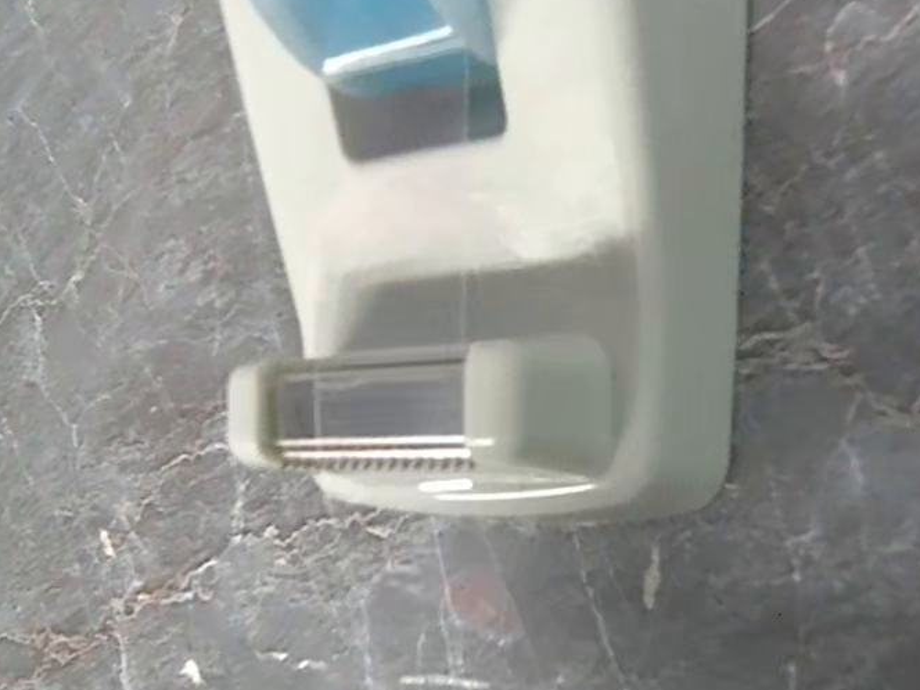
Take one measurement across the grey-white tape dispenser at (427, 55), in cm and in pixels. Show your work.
Real span ≈ 6.6 cm
Endpoints: (233, 55), (746, 55)
Apparent span = 746 - 233 = 513 px
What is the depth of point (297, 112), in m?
0.12
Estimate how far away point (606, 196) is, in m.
0.10
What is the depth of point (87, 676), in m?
0.18
